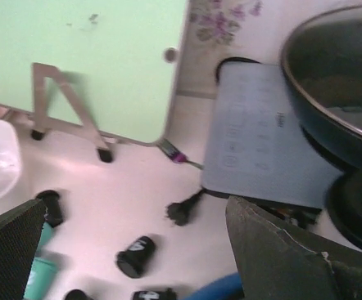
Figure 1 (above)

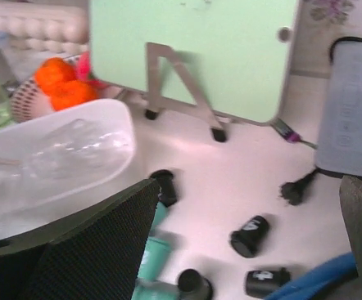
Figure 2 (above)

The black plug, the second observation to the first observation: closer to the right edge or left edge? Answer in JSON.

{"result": "left edge"}

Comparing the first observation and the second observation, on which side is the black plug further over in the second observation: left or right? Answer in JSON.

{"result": "right"}

